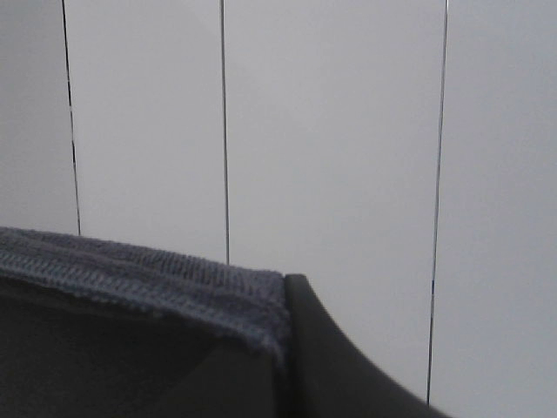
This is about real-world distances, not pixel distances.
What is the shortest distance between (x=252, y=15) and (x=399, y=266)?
535mm

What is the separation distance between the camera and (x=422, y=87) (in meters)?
0.754

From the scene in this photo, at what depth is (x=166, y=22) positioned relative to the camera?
85.1 cm

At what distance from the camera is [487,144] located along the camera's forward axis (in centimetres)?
74.5

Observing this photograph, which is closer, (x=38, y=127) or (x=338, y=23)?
(x=338, y=23)

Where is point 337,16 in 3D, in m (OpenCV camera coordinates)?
(0.103, -0.312, 0.773)

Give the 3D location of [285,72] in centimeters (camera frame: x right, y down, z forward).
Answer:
(1.2, -22.4, 80.7)

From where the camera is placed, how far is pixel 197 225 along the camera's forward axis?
2.925 ft

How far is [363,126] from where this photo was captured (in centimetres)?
78.5

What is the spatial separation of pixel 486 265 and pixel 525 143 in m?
0.217

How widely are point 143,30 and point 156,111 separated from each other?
0.158m

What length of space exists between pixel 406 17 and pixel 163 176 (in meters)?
0.546

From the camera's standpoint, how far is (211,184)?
0.871 m

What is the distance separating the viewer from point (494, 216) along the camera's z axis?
2.484 ft

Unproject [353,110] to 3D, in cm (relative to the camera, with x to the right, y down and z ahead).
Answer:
(13.5, -15.1, 78.5)

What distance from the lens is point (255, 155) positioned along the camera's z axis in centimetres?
84.0

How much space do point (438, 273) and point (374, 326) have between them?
0.154 meters

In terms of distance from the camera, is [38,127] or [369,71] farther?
[38,127]

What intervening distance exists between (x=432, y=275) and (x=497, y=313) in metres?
0.126

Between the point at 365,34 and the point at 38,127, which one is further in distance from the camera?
the point at 38,127

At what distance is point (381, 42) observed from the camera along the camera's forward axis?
29.93 inches
